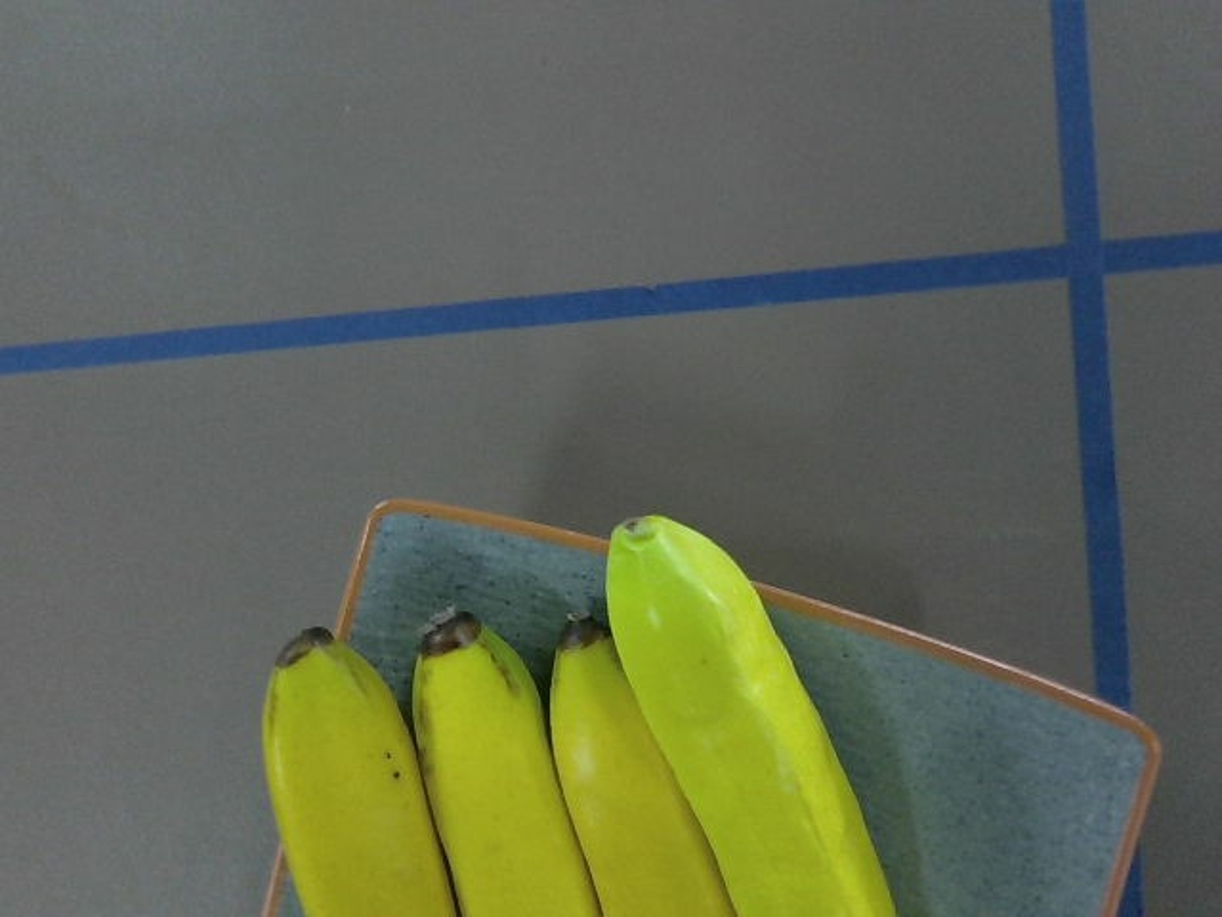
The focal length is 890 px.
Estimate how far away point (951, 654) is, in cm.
22.0
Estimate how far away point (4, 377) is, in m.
0.333
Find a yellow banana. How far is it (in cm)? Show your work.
Position in the image: (358, 839)
Edges: (271, 800), (417, 763)
Span in pixels = sqrt((417 - 271)**2 + (800 - 763)**2) = 151 px
Actual span ~ 3.5 cm
Depth = focal length * actual span / span in pixels = 890 * 3.5 / 151 = 20.6 cm
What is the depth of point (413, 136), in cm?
30.7
